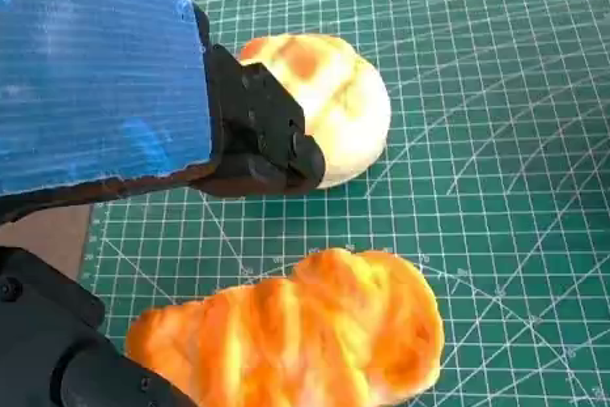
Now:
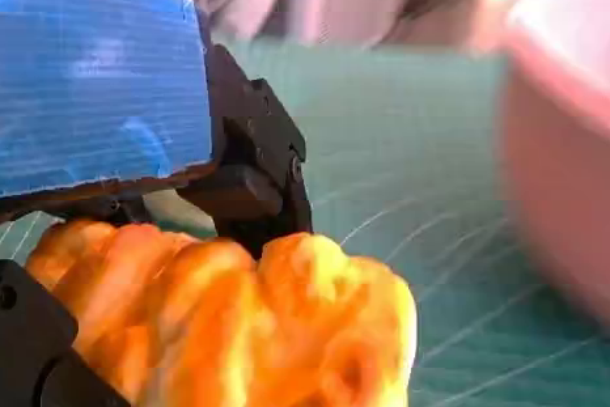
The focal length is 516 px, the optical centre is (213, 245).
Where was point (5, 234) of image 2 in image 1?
[125, 226]
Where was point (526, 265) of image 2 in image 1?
out of view
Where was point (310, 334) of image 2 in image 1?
moved
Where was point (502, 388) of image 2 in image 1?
out of view
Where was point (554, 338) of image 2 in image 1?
out of view
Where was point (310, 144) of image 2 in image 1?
[403, 45]
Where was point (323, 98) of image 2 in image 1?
out of view
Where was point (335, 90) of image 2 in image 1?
out of view
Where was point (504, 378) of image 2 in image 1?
out of view
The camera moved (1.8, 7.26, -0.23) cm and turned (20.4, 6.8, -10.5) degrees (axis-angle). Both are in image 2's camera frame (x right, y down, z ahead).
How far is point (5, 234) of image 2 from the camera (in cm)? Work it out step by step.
Same point in image 1: (125, 226)
Lens distortion: small
With the camera's turn undone = (125, 226) rotated by (-20.4, -6.8, 10.5) degrees = (42, 393)
Disparity in y = 393 - 234 = 159 px
Pixels from centre = 393 - 245 = 148 px
Depth = (focal length × move down - pixels from centre × move ahead) / disparity = (516 × 7.26 - 148 × (-0.23)) / 159 = (3746.16 - (-34.04)) / 159 = 3780.2 / 159 = 23.8 cm
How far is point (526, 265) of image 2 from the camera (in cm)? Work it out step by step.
Same point in image 1: out of view, so can't triangulate
Estimated depth ≈ 23.0 cm
